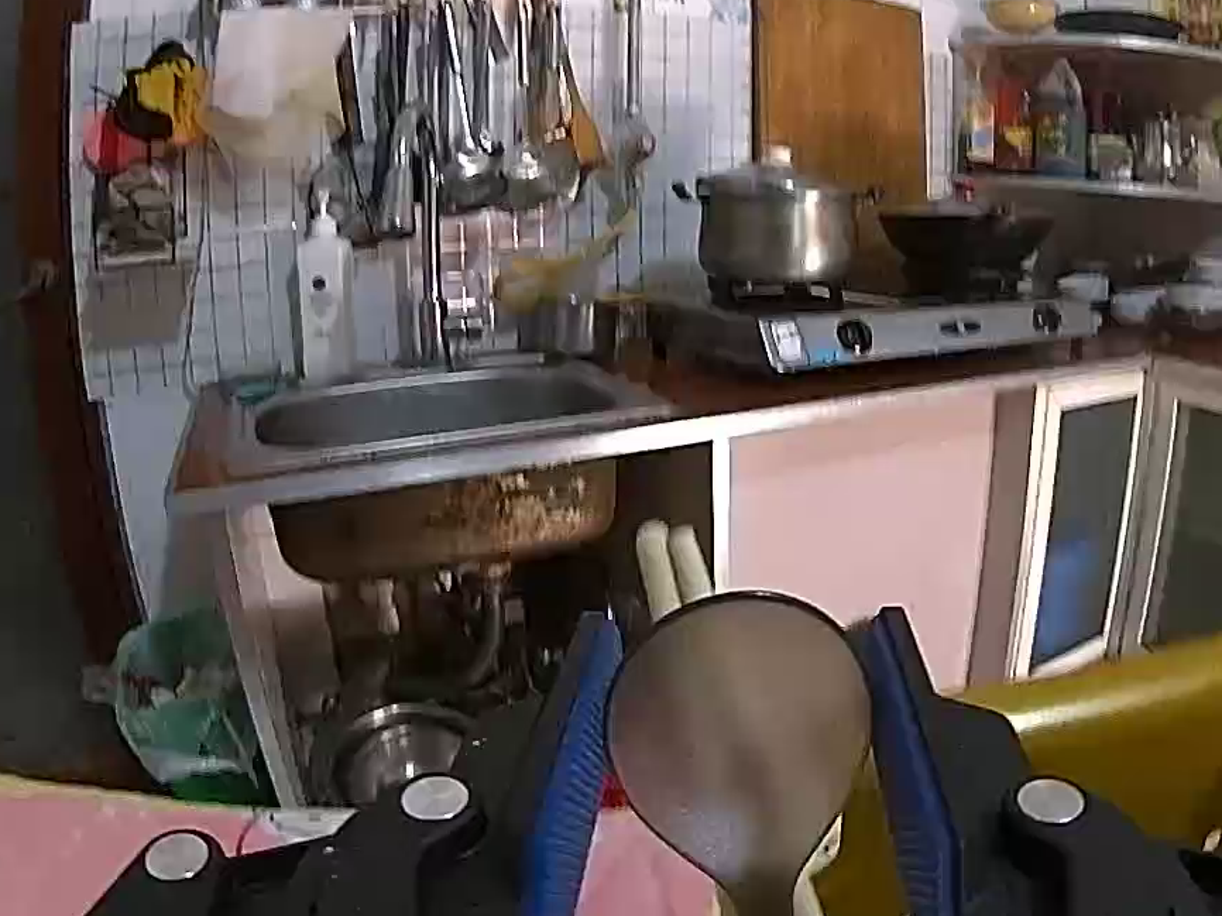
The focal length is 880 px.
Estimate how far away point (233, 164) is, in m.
1.129
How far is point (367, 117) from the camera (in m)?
1.186
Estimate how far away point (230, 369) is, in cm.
119.5
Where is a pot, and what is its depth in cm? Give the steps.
Pixel: (773, 222)
Opposite edges: (701, 213), (856, 218)
Apparent size = √((856 - 701)² + (218 - 213)²) = 155 px
Actual size ≈ 22.8 cm
Distance = focal length · actual size / apparent size = 880 · 22.8 / 155 = 129.4 cm
